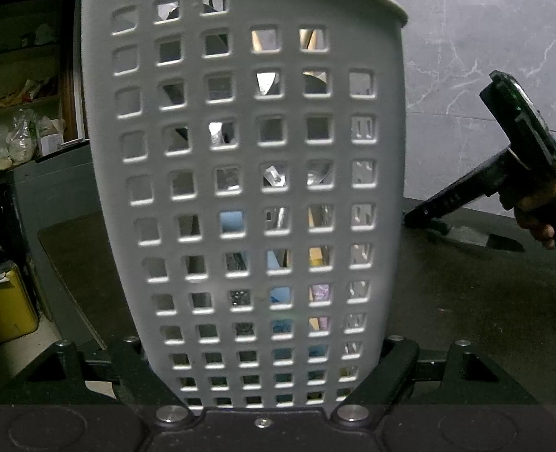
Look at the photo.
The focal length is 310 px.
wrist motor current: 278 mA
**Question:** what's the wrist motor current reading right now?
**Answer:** 278 mA

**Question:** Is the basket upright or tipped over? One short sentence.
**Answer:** The basket is upright.

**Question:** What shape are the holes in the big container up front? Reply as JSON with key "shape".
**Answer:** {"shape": "square"}

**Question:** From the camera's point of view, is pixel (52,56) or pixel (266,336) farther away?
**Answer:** pixel (52,56)

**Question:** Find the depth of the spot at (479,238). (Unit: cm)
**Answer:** about 29.1 centimeters

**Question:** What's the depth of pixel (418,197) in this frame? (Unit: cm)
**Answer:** about 44.9 centimeters

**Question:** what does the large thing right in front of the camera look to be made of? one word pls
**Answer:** Plastic

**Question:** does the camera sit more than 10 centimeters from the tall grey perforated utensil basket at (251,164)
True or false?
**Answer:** false

